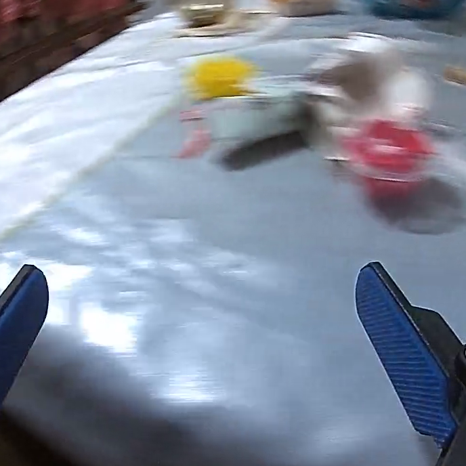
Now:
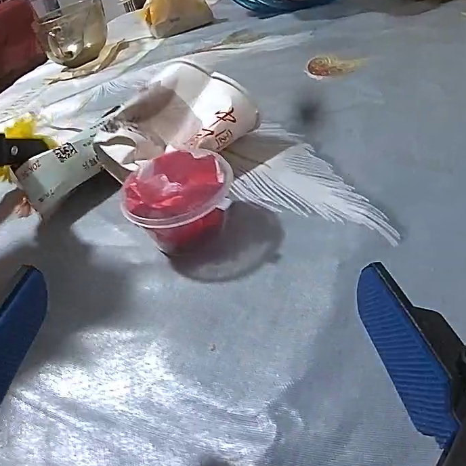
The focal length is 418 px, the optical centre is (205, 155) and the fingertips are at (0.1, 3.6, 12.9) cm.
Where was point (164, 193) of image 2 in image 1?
[386, 152]
